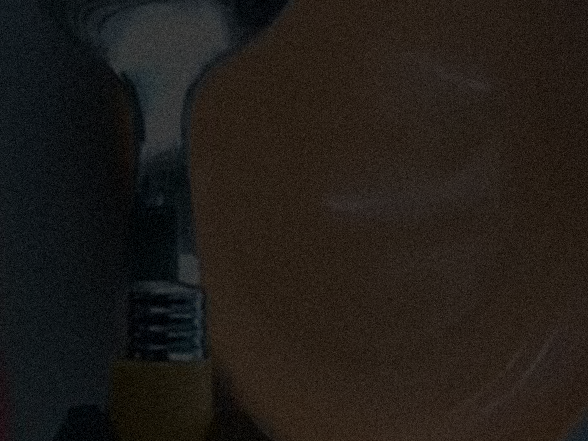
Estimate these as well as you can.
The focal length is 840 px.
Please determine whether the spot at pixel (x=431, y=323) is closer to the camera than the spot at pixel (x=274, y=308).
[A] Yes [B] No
[B]

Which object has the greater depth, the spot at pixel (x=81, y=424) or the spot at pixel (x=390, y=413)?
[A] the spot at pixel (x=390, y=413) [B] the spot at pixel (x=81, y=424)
[A]

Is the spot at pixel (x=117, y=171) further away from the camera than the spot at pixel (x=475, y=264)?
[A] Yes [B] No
[B]

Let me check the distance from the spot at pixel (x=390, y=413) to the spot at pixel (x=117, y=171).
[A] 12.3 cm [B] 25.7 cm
[A]

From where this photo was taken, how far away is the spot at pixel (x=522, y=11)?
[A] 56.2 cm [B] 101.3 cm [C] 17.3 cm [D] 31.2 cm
[D]

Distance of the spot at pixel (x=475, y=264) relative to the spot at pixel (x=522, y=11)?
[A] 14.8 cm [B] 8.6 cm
[B]

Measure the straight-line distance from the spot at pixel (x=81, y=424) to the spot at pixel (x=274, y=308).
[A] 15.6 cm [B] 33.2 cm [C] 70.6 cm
[A]

